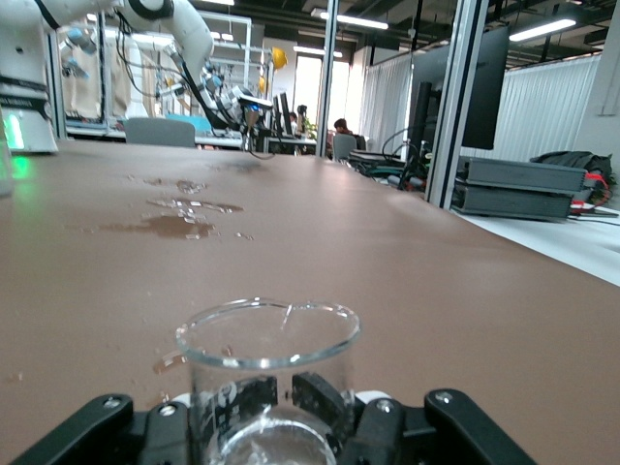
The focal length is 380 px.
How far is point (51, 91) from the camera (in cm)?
155.3
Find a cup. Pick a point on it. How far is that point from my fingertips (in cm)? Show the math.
Where the fingertips would meet: at (287, 370), depth ≈ 16.4 cm
Cup: at (269, 360), depth ≈ 10.9 cm
Forward = object depth - fingertip depth = 10.9 - 16.4 = -5.5 cm
Right of the fingertips ≈ -0.2 cm
Down from the fingertips ≈ -2.3 cm
Straight-line distance = sqrt(forward^2 + right^2 + down^2) = sqrt((-5.5)^2 + (-0.2)^2 + (-2.3)^2) = 6.0 cm
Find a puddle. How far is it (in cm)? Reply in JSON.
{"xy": [184, 203], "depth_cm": 62.5}
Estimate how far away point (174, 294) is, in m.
0.309
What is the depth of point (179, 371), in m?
0.218
